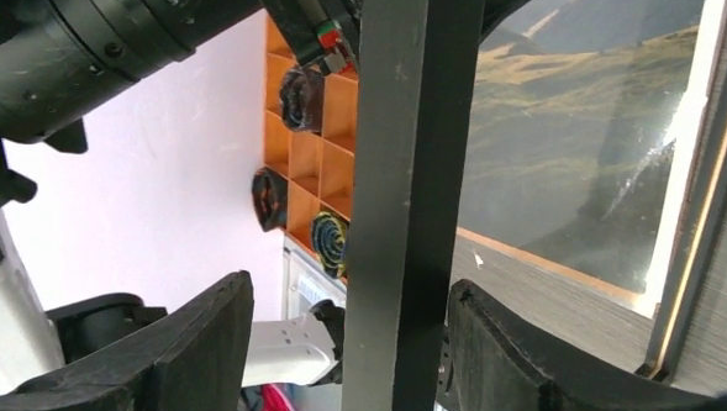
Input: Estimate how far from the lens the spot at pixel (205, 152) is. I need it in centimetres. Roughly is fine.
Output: About 78 centimetres from the camera.
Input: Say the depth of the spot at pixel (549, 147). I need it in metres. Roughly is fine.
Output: 0.47 metres, roughly.
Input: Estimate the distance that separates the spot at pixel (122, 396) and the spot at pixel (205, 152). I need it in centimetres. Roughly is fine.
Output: I'd say 75 centimetres.
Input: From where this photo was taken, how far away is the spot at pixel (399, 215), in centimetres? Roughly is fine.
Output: Estimated at 13 centimetres.
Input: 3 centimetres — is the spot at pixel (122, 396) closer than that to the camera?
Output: no
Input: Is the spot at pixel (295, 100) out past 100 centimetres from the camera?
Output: no
